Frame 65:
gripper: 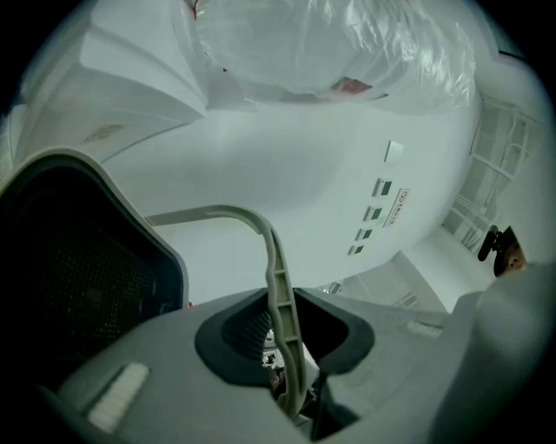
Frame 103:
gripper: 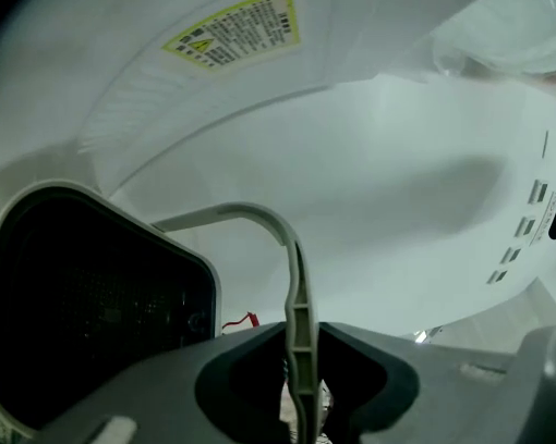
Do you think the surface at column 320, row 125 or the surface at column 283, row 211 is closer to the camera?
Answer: surface at column 320, row 125
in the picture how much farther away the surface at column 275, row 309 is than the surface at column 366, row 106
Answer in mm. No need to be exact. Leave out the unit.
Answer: 322
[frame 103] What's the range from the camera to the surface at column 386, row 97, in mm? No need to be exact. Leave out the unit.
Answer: 195
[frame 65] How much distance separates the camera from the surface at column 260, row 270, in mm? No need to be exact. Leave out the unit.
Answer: 567
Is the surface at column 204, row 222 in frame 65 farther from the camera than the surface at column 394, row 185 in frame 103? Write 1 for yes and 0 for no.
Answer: 1
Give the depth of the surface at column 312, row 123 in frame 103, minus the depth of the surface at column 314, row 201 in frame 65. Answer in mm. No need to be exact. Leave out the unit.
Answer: -164
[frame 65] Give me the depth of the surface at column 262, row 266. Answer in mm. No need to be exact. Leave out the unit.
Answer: 555
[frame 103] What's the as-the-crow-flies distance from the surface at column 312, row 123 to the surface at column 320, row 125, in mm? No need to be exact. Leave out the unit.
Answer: 13
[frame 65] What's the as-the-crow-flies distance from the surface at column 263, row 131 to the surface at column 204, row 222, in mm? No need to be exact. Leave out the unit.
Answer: 308
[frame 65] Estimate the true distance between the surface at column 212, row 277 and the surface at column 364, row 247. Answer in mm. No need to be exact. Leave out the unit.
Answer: 808
